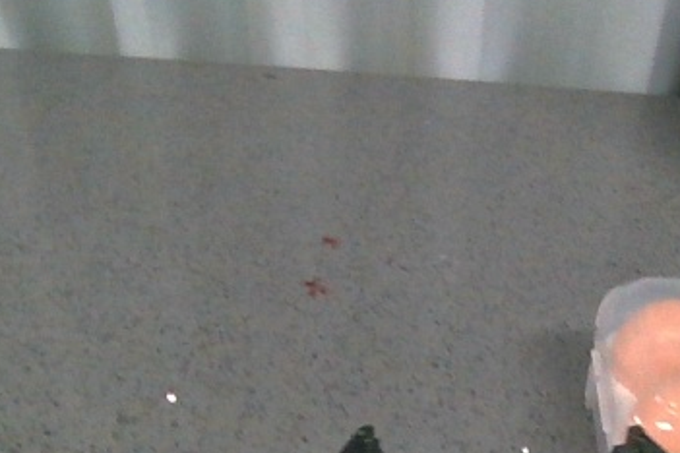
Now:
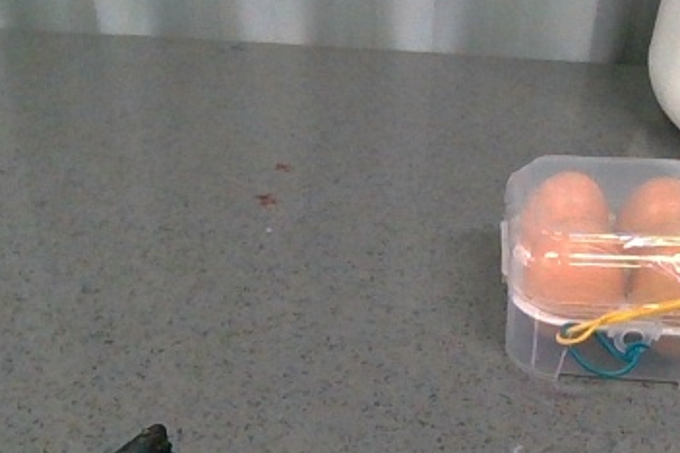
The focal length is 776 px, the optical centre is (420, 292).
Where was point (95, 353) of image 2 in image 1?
out of view
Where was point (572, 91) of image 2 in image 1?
[634, 135]
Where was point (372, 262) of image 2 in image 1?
[439, 378]
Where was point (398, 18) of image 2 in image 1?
[441, 42]
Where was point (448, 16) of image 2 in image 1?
[496, 42]
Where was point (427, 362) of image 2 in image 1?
out of view
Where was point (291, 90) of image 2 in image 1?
[330, 131]
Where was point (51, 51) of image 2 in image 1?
[69, 78]
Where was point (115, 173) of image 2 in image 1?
[146, 249]
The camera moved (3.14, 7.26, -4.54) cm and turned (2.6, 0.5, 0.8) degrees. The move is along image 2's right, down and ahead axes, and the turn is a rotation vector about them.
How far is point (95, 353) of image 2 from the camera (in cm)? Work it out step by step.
In image 1: out of view, so can't triangulate
Depth ≈ 33.3 cm
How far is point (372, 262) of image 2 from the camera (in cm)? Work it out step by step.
In image 1: (439, 378)
Lens distortion: small
Without the rotation = (439, 378) rotated by (-2.6, -0.5, -0.8) degrees = (434, 414)
Shift in y = 414 − 262 = 152 px
Pixels from centre = 414 − 292 = 122 px
Depth = (focal length × move down − pixels from centre × move ahead) ÷ shift = (776 × 7.26 − 122 × (-4.54)) ÷ 152 = (5633.76 − (-553.88)) ÷ 152 = 6187.64 ÷ 152 = 40.7 cm
